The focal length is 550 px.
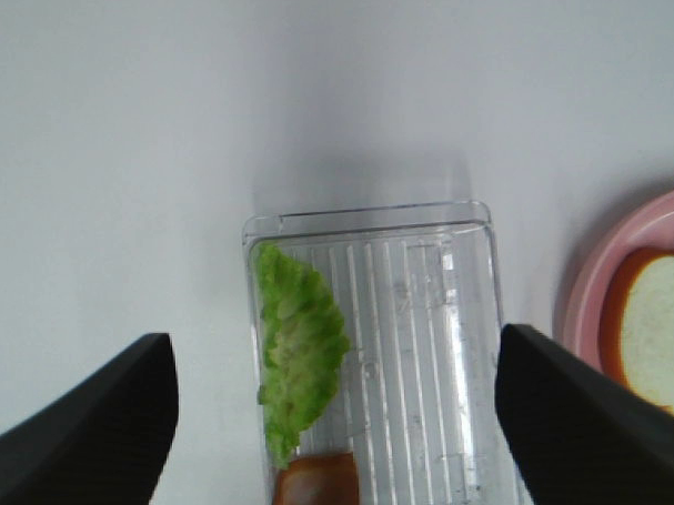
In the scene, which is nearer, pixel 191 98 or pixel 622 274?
pixel 191 98

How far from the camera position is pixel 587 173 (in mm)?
352

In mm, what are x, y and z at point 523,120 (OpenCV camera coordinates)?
(118, -84, 346)

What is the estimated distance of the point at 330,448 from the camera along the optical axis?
0.336 m

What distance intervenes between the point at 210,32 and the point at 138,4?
0.144ft

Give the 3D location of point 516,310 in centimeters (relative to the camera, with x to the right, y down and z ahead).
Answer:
(11.3, 3.6, 34.8)

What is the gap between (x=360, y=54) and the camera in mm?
333

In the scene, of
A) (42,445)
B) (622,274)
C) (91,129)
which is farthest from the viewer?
(622,274)

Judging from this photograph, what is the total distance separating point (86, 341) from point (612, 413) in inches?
11.77

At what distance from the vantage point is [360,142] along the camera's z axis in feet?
1.098

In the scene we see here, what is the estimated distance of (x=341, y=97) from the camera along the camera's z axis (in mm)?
332

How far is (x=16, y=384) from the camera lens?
12.35 inches

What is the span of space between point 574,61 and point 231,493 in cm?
33.9

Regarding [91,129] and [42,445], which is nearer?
[42,445]

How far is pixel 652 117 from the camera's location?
356 millimetres

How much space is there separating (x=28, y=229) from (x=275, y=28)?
185 millimetres

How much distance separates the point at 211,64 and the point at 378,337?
19.3 cm

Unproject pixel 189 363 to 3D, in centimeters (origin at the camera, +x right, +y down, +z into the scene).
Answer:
(-8.6, 6.5, 32.5)

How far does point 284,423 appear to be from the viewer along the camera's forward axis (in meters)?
0.302

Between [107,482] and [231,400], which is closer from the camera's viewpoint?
[107,482]

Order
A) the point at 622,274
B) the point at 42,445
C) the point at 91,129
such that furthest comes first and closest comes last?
the point at 622,274, the point at 91,129, the point at 42,445

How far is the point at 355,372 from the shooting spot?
1.103 ft

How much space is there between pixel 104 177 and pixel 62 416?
0.849 feet
